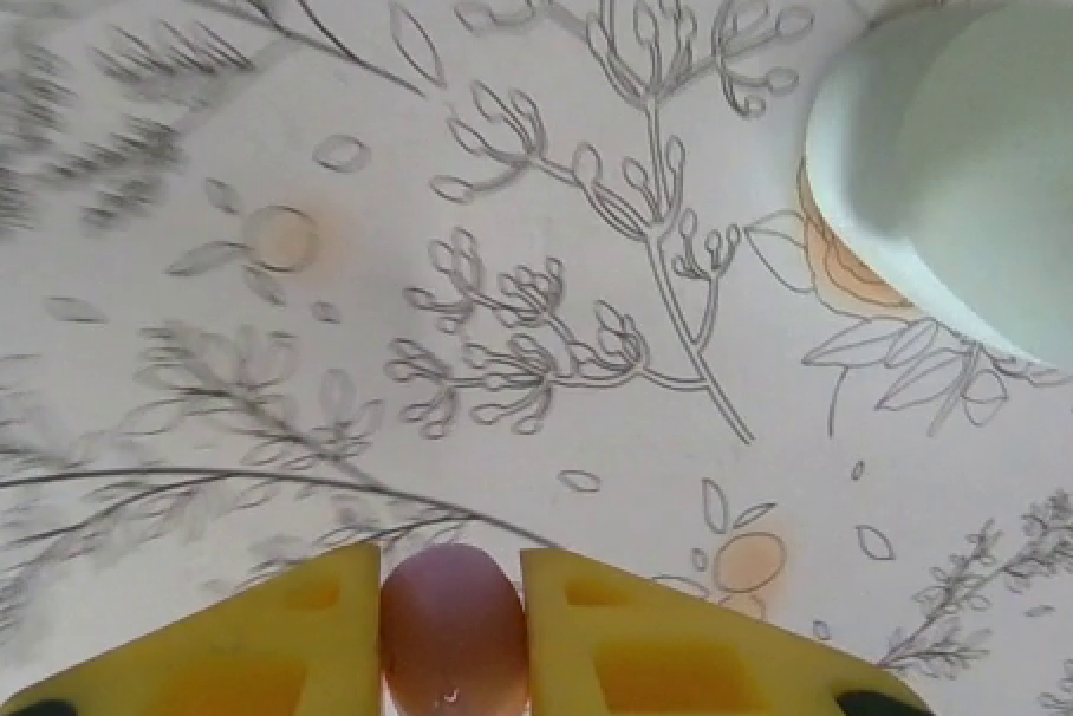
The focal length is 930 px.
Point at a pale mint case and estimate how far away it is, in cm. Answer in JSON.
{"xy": [998, 152], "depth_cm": 11.8}
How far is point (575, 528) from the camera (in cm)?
14.2
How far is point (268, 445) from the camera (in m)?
0.128
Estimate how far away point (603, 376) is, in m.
0.138
